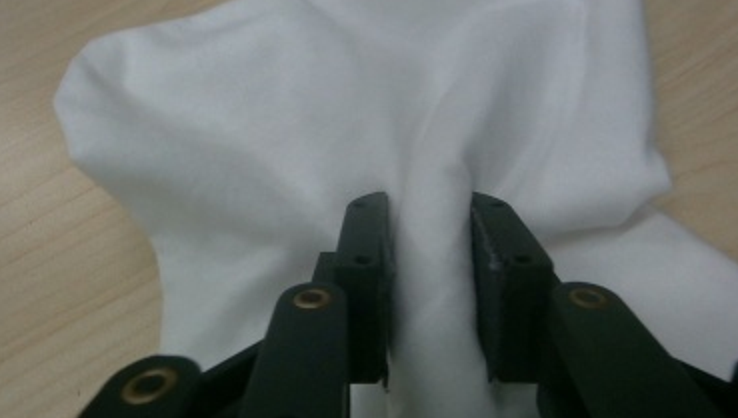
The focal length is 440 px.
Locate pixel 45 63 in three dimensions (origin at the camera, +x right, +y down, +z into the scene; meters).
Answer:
(-0.125, -0.056, 0.170)

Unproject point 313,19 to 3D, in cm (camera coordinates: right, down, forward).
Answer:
(-1.9, -6.4, 14.6)

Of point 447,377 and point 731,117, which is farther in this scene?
point 731,117

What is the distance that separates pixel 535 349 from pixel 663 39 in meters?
0.117

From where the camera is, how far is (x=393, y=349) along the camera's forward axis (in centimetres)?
8.6

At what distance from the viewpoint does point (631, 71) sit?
0.367ft

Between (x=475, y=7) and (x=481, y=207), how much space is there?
0.270 ft

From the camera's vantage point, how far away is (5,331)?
0.127 meters

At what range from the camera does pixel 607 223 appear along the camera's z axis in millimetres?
97

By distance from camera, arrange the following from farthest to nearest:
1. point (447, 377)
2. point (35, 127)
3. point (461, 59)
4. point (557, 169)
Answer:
1. point (35, 127)
2. point (461, 59)
3. point (557, 169)
4. point (447, 377)

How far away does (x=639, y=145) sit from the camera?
98 millimetres

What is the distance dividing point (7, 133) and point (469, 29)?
0.541ft

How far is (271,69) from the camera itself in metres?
0.139

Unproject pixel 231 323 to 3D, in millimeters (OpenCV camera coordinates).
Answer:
(-31, 25, 98)

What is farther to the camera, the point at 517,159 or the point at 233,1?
the point at 233,1

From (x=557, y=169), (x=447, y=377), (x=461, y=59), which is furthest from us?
(x=461, y=59)

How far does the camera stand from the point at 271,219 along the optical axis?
0.109 metres

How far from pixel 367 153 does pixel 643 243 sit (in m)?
0.070

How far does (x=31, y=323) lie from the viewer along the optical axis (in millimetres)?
127

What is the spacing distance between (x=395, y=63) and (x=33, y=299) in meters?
0.128

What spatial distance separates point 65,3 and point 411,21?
0.148 metres

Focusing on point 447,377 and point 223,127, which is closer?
point 447,377

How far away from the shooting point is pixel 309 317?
0.220 ft
